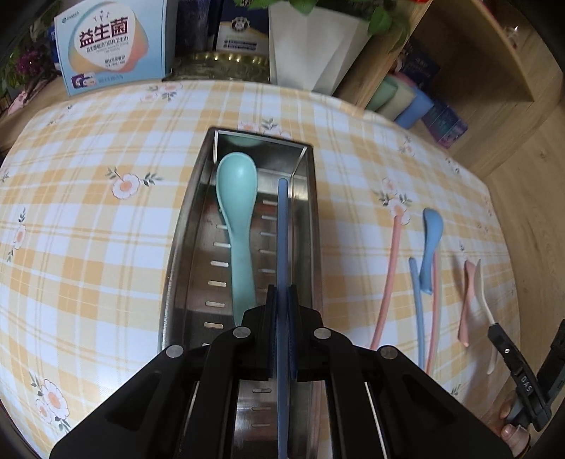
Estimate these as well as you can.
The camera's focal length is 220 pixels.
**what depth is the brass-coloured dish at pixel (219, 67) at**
About 0.347 m from the camera.

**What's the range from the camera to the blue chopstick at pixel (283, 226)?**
I'd estimate 0.148 m.

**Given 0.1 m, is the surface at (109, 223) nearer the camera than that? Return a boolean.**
false

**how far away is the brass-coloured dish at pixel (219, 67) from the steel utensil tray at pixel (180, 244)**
I'd say 0.430 m.

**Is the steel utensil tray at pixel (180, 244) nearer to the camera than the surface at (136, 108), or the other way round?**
The steel utensil tray at pixel (180, 244), by the look of it.

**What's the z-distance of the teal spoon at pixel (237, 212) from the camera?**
0.172 m.

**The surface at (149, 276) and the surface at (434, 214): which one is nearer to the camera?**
Looks like the surface at (149, 276).

